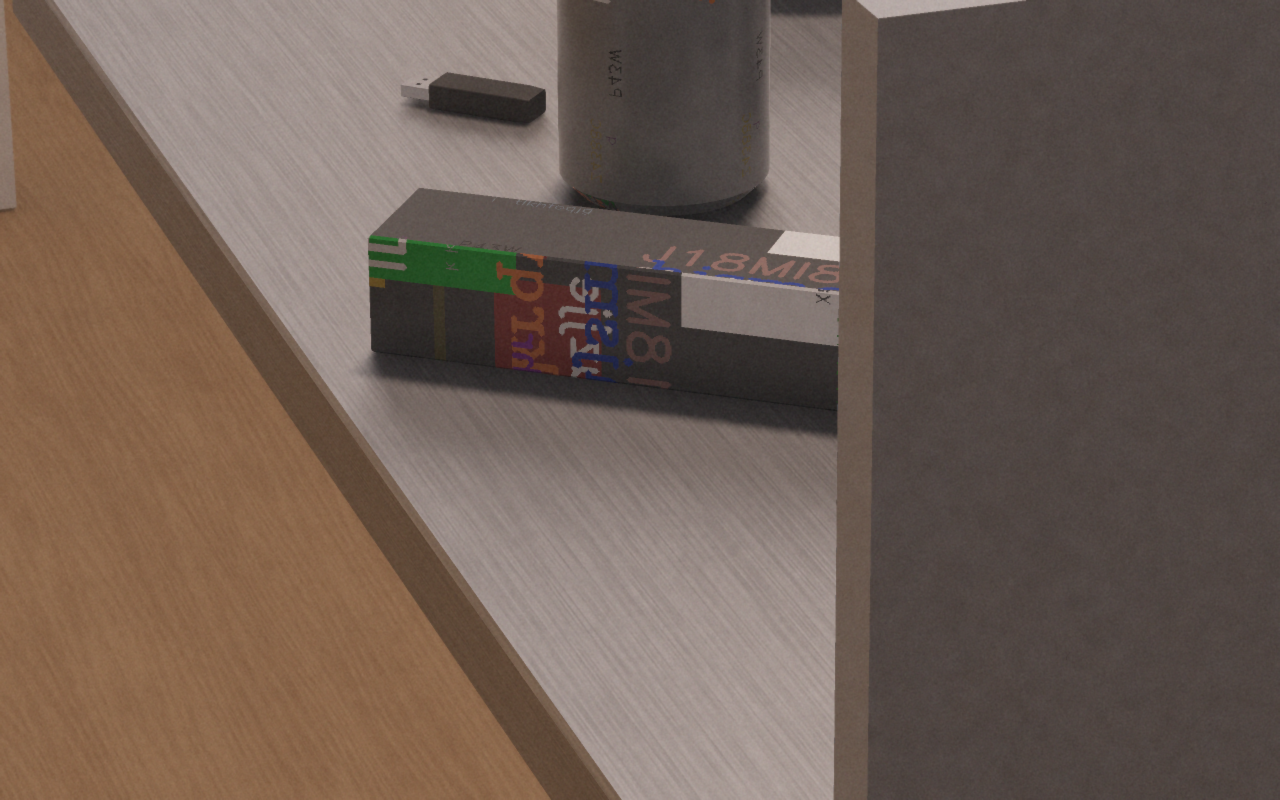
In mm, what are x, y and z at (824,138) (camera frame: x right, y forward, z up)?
(65, 1722, 92)

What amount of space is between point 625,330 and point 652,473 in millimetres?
69

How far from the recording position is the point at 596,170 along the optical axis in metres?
1.65

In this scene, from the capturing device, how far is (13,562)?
3.15 metres

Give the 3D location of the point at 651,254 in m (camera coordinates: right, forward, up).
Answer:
(0.004, 1.518, 0.045)

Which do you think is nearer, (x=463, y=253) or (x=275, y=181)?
(x=463, y=253)

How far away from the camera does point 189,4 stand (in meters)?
1.86

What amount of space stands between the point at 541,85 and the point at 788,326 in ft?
0.99

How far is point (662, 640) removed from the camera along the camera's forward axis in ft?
4.47

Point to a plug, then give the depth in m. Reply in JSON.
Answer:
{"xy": [478, 96], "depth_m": 1.741}

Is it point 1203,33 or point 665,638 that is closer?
point 1203,33

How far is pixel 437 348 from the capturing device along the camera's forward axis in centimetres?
154.2

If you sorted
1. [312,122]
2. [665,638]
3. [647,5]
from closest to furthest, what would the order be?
[665,638] < [647,5] < [312,122]

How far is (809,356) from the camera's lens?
1501mm

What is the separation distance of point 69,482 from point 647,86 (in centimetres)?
168.7

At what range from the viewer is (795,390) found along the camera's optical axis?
1507 mm

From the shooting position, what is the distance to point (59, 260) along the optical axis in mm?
3625

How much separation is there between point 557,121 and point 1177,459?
71.6cm
